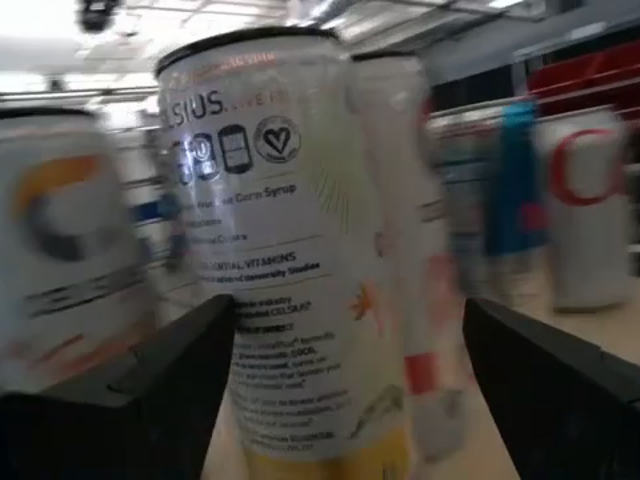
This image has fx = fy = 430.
- Report the point-to-point distance between point 50,47 and the white can located at 292,254.
Options: 497.9 centimetres | 306.8 centimetres | 189.1 centimetres
- 497.9 centimetres
- Camera distance of the white can located at 292,254?
Options: 10.1 centimetres | 17.8 centimetres | 31.6 centimetres
- 10.1 centimetres
- Which one is less deep in the scene, point 19,218 or point 531,443?
Options: point 531,443 | point 19,218
- point 531,443
- Who's closer to the camera, point 391,344 or point 50,47?
Options: point 391,344 | point 50,47
- point 391,344
